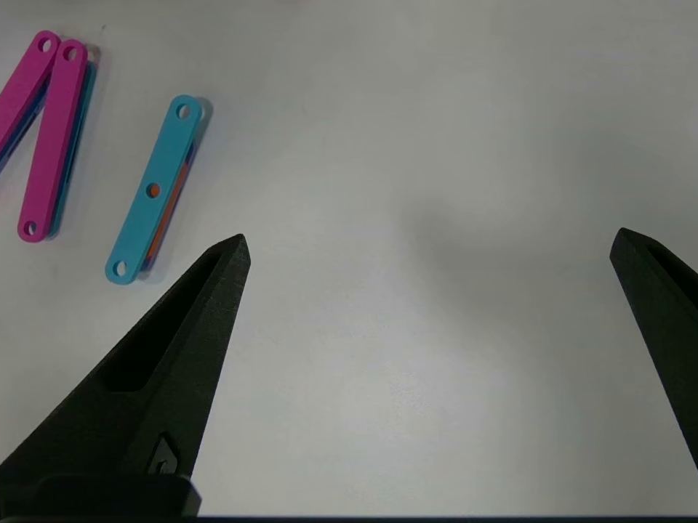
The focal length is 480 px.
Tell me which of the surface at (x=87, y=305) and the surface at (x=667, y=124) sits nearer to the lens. the surface at (x=667, y=124)
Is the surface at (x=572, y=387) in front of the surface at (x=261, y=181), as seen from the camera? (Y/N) Y
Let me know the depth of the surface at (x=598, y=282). 232 millimetres
